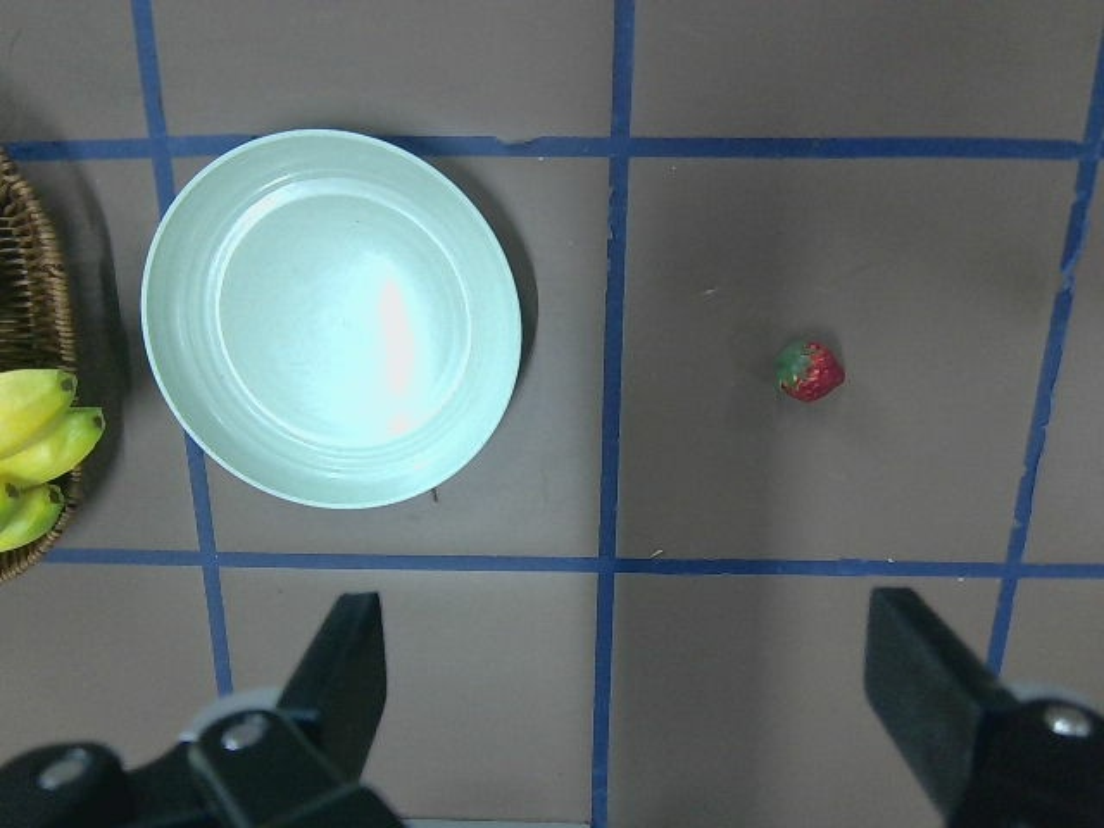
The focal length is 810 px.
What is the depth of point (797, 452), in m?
0.456
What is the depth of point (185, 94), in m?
0.412
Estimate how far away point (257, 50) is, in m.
0.405
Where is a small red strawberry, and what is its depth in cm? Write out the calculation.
Position in the image: (806, 370)
Endpoints: (781, 389), (830, 353)
Size in the image = sqrt((830 - 781)**2 + (389 - 353)**2) = 61 px
Real size ~ 3.1 cm
Distance from the camera = focal length * real size / size in the image = 810 * 3.1 / 61 = 41.2 cm
